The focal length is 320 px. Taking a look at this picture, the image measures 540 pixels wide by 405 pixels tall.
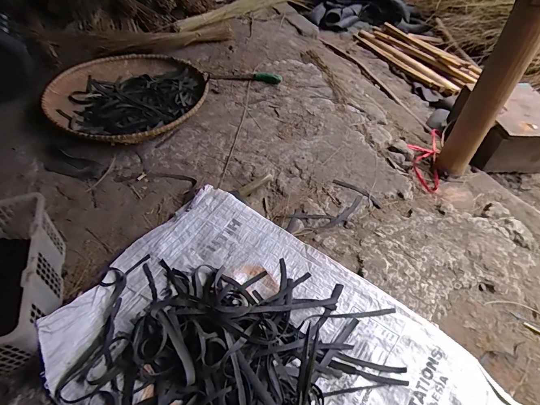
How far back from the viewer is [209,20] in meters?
1.59

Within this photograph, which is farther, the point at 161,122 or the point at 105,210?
the point at 161,122

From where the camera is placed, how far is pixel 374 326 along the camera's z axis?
0.66 m

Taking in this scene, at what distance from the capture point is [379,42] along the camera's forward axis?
1.65m

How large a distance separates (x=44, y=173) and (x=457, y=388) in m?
1.08

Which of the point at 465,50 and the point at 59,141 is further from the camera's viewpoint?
the point at 465,50

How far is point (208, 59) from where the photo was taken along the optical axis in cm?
140.7

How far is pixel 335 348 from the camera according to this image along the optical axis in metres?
0.63

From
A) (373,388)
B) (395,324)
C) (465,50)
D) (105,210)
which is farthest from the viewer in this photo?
(465,50)

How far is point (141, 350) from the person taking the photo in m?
0.61

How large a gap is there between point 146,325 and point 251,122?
714 mm

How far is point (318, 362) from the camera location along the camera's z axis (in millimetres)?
615

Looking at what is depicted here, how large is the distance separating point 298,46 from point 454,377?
138.6cm

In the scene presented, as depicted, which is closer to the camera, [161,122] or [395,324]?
[395,324]

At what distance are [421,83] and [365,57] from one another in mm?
333

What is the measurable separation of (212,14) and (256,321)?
62.15 inches

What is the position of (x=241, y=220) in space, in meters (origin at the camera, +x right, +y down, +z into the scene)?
(-0.073, 0.045, 0.826)

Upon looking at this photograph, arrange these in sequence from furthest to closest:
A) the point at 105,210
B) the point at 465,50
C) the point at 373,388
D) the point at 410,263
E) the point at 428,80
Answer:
the point at 465,50 → the point at 428,80 → the point at 105,210 → the point at 410,263 → the point at 373,388

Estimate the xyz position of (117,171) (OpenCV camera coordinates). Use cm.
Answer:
(-44.4, -9.0, 94.0)

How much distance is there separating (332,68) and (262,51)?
1.161 ft

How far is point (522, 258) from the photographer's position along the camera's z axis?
0.78 meters

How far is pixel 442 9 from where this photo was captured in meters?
1.68

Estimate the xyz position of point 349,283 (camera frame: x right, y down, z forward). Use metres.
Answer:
(0.175, 0.178, 0.712)
